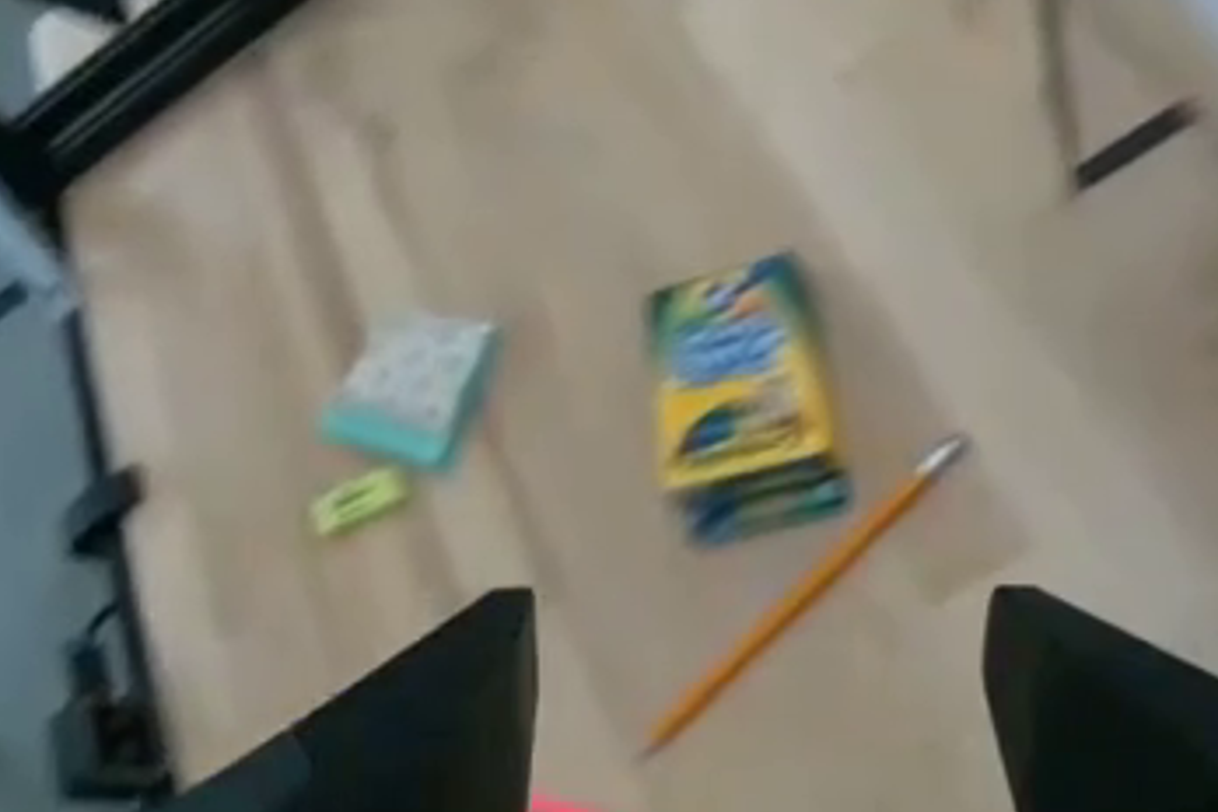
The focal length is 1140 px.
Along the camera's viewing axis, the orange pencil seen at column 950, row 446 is forty-seven centimetres out.
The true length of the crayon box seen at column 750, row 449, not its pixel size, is eleven centimetres.
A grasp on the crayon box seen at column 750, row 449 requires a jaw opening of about seven centimetres.
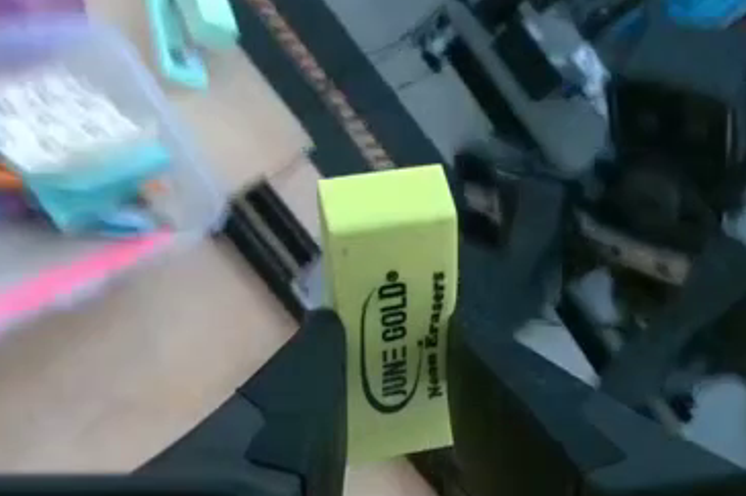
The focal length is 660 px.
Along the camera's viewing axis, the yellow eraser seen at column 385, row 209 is ten centimetres out.
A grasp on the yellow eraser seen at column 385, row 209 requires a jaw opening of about two centimetres.
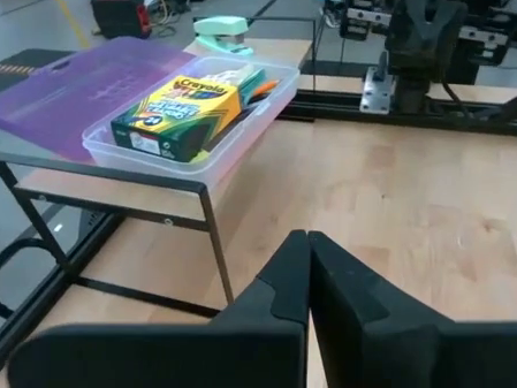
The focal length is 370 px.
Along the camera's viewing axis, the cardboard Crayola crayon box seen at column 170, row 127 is thirty-one centimetres out.
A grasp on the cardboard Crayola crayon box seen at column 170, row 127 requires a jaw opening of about eleven centimetres.
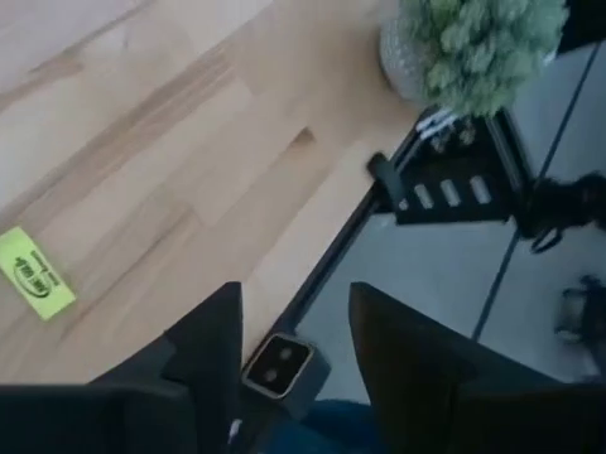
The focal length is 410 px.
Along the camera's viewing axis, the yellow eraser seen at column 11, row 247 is twenty-one centimetres out.
